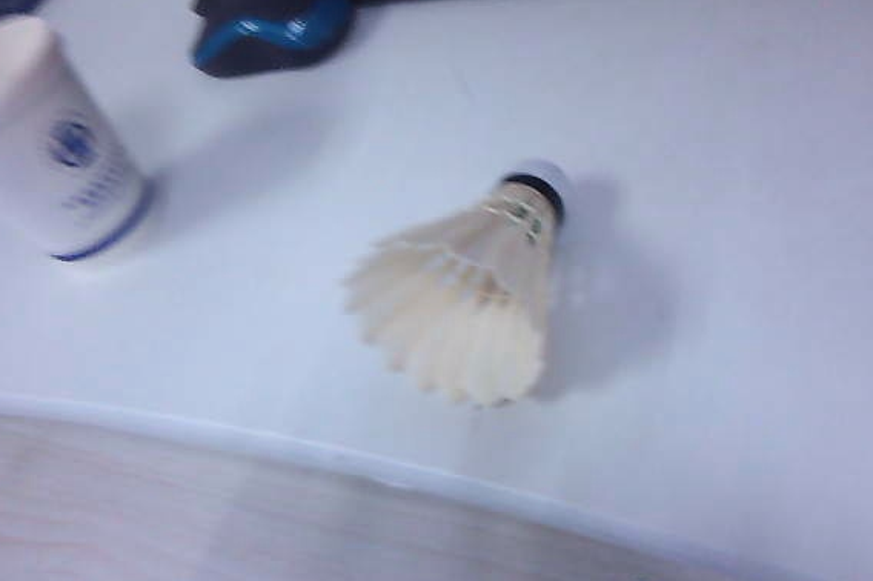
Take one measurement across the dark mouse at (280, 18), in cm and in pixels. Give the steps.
Actual span ≈ 8.5 cm
Edge pixels: (204, 30), (353, 8)
Span in pixels = sqrt((353 - 204)^2 + (30 - 8)^2) = 151 px
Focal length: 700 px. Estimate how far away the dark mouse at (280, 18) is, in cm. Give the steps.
Depth = focal length * actual span / span in pixels = 700 * 8.5 / 151 = 39.4 cm
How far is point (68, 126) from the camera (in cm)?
27.6
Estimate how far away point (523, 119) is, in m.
0.307
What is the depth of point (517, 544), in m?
0.248
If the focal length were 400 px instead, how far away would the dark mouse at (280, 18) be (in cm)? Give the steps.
Depth = focal length * actual span / span in pixels = 400 * 8.5 / 151 = 22.5 cm
